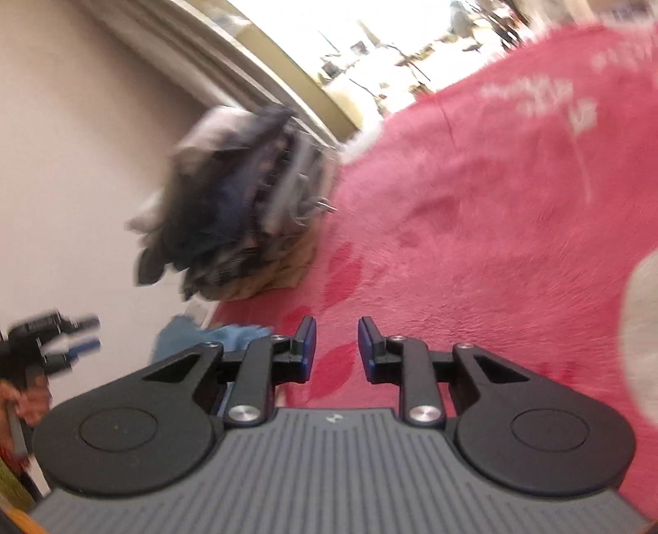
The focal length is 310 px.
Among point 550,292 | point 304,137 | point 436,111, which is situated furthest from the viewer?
point 304,137

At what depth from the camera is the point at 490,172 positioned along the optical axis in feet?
0.691

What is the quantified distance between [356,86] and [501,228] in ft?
7.043

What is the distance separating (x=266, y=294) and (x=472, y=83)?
36.3 cm

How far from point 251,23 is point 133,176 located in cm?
114.5

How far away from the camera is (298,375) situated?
0.089m

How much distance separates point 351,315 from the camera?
227 mm

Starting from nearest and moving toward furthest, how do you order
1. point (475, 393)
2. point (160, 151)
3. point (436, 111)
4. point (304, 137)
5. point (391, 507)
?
point (391, 507), point (475, 393), point (436, 111), point (304, 137), point (160, 151)

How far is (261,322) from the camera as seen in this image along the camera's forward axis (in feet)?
1.030

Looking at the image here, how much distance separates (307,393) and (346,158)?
0.334 metres

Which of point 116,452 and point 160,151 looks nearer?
point 116,452

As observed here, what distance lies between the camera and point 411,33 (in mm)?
2137

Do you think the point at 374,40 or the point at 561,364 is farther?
the point at 374,40

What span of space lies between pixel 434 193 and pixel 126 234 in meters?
1.209

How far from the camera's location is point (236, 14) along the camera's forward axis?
1.328 meters

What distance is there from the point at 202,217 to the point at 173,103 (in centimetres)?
146.6

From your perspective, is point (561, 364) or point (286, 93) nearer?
point (561, 364)

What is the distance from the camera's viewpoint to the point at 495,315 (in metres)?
0.145

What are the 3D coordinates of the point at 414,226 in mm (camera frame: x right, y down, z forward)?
(64, -25, 238)

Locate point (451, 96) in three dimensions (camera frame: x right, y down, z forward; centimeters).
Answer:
(14.7, -20.2, 32.5)

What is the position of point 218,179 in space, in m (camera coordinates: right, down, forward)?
(-0.122, -0.084, 0.303)

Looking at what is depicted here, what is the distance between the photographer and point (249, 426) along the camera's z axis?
5.4cm

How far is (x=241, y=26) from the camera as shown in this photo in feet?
4.407
